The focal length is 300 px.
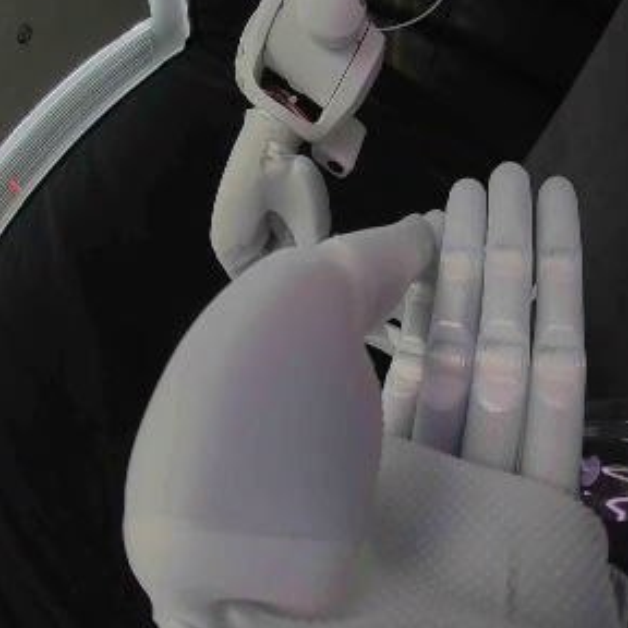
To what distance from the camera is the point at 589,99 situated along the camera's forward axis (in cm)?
27.6

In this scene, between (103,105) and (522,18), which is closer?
(522,18)

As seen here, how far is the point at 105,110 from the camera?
1.095m

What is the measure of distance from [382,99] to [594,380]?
116.8cm

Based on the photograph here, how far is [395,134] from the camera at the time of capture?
1.055 metres

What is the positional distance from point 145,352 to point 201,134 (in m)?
0.719

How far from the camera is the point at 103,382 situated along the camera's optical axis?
73.6 centimetres

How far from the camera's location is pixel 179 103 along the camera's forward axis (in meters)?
1.130

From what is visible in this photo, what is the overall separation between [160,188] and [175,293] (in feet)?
1.196

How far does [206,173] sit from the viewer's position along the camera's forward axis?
100.1 cm

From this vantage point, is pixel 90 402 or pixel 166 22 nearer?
pixel 90 402

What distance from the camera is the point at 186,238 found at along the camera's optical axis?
91.4 centimetres

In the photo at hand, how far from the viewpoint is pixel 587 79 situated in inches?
11.33

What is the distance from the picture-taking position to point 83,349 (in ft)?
2.475

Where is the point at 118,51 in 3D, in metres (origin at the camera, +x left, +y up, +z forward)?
(0.931, 0.938, 0.995)

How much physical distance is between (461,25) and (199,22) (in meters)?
1.305

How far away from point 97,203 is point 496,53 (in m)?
1.464

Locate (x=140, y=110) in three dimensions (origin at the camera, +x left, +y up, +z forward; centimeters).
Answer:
(81.3, 72.6, 111.1)

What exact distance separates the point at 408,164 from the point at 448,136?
8.02 inches

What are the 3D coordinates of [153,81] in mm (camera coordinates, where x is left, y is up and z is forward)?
(820, 897, 1182)
